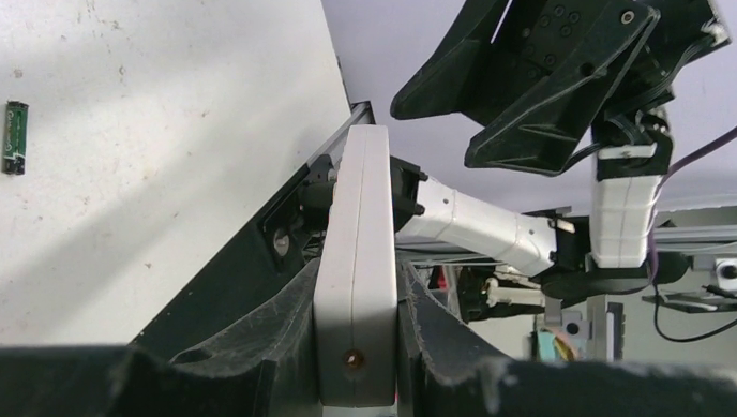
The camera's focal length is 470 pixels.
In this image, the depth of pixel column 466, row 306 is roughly 157 cm.
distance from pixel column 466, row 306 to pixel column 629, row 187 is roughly 122 cm
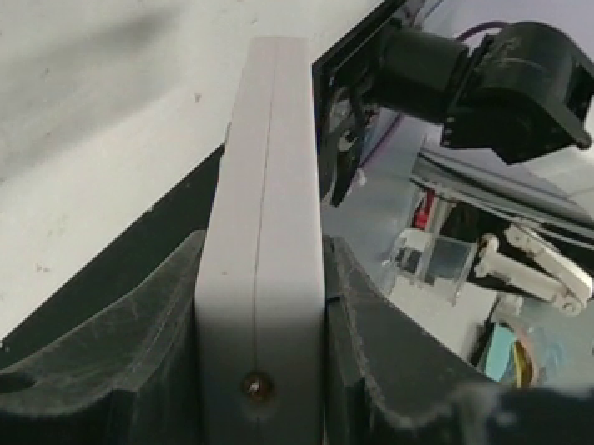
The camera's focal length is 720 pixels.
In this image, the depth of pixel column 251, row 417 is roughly 11 cm.
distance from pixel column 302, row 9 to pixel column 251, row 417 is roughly 30 cm
